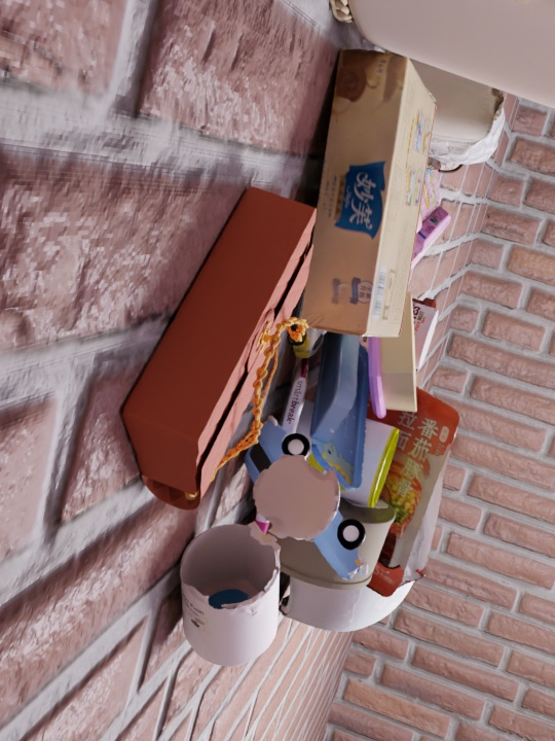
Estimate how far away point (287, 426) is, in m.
0.860
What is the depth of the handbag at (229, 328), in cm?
57.7
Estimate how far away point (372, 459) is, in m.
0.895
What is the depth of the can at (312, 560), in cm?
95.3
